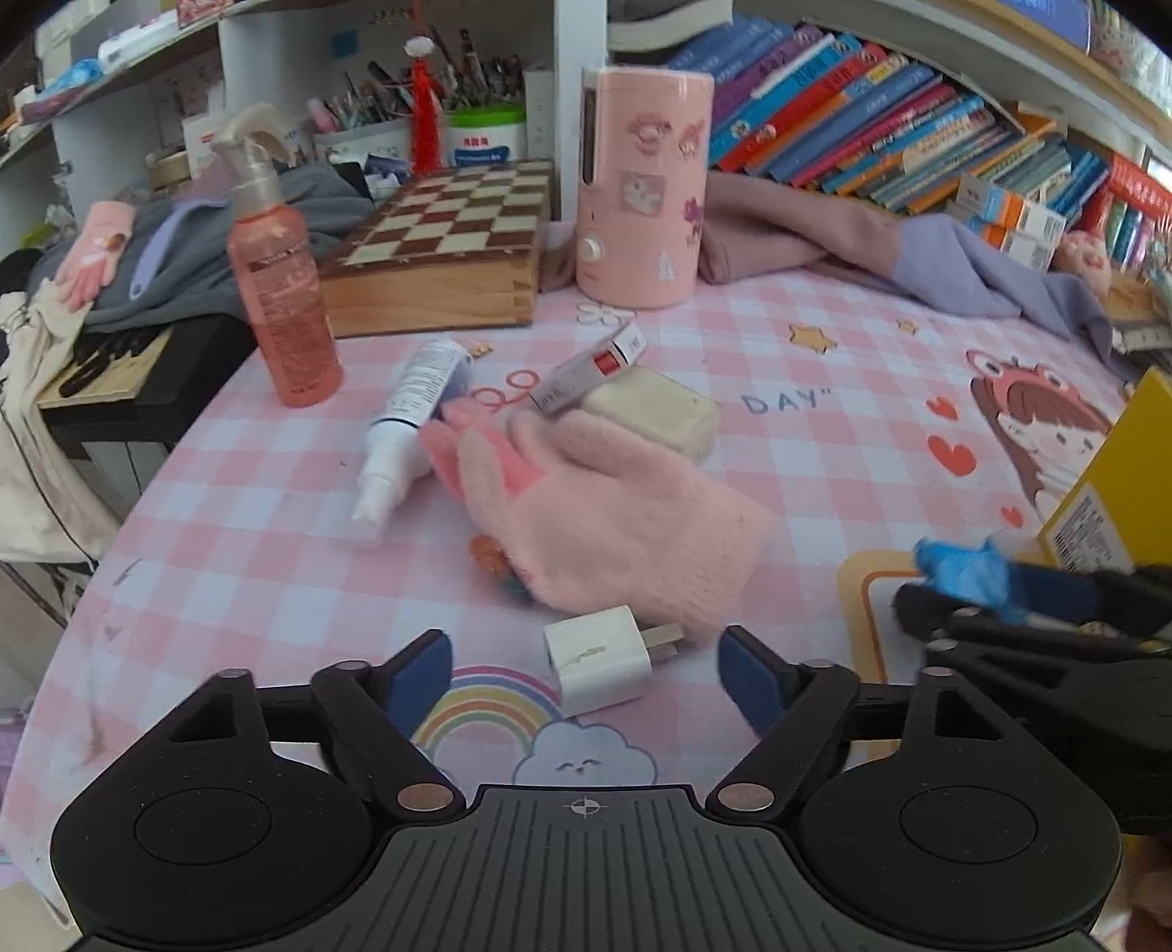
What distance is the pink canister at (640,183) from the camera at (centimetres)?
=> Around 28.5 centimetres.
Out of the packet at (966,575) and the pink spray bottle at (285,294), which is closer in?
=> The packet, it seems.
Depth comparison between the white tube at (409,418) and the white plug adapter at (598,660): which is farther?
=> The white tube sits farther back.
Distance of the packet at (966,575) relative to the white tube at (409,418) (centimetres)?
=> About 22.9 centimetres apart.
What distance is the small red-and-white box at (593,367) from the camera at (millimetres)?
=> The small red-and-white box at (593,367) sits about 241 millimetres away.
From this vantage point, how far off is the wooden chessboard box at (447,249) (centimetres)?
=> Approximately 31.0 centimetres.
